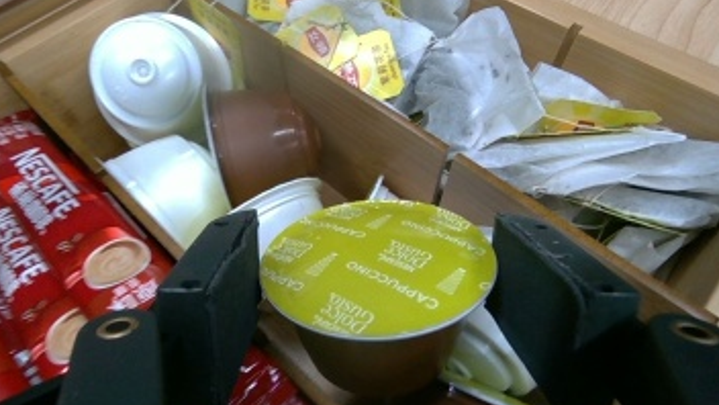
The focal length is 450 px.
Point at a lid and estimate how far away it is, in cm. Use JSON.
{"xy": [380, 266], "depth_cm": 8.5}
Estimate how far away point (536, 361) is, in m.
0.078
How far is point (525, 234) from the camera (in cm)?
8.2
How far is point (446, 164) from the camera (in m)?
0.128
